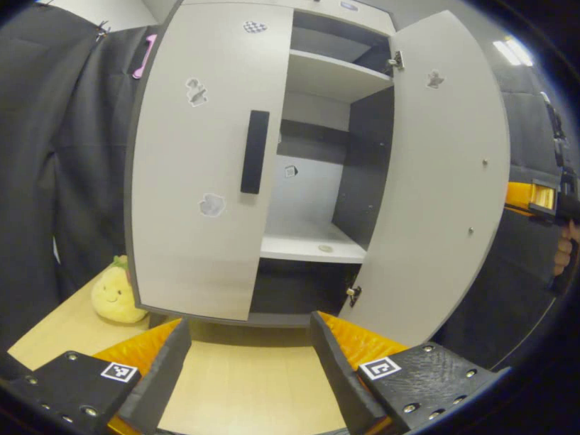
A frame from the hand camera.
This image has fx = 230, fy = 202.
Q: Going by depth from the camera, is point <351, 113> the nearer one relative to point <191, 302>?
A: No.
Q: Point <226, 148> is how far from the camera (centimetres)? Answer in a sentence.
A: Point <226, 148> sits about 36.9 cm away.
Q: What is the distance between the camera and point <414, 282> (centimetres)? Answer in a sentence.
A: The camera is 34.3 cm from point <414, 282>.
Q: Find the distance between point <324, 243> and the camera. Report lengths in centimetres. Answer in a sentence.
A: Its depth is about 56.8 cm.
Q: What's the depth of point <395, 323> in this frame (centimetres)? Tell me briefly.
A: Close to 35.6 cm.
